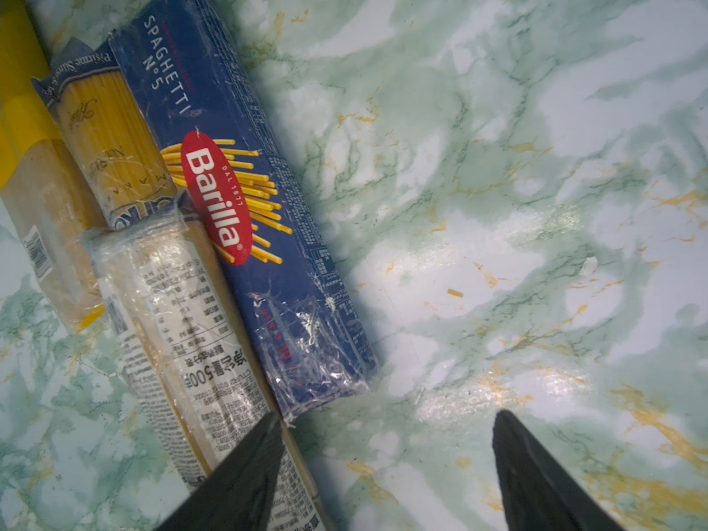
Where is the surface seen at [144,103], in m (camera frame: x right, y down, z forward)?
(-0.133, -0.099, 0.205)

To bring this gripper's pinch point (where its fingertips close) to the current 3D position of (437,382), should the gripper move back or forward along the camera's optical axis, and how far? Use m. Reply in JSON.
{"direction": "forward", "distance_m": 0.088}

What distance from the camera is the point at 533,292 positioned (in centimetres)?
15.8

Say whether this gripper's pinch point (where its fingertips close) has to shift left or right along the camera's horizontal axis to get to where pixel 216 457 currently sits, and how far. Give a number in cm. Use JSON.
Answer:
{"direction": "left", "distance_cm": 4.9}

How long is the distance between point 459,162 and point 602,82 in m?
0.079

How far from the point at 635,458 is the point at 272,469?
189 millimetres

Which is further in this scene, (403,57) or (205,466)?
(403,57)

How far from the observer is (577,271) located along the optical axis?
14.9 centimetres

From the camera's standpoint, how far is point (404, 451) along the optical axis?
0.196 meters

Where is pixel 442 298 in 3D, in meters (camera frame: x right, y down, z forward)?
(0.056, 0.018, 0.178)

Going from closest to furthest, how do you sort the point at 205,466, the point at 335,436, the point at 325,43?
1. the point at 205,466
2. the point at 325,43
3. the point at 335,436

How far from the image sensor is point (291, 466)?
18.3cm

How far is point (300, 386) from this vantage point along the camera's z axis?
0.176 m

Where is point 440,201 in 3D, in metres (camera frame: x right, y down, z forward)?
(0.054, -0.036, 0.173)

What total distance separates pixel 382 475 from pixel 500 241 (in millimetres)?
165

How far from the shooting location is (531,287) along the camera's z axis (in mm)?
159

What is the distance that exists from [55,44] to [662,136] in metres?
0.461

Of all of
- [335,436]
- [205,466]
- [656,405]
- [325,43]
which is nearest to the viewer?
[205,466]

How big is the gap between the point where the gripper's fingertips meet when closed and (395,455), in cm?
12.7

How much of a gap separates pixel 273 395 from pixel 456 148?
0.177 meters

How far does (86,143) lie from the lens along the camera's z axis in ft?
0.761

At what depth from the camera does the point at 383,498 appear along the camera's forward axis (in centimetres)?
20.5

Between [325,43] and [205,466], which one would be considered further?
[325,43]

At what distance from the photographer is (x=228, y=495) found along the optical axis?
0.067 meters

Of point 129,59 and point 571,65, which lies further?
point 129,59

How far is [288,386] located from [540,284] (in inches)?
6.04

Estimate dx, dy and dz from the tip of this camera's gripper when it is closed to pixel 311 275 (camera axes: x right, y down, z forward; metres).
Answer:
(-0.032, -0.043, 0.078)
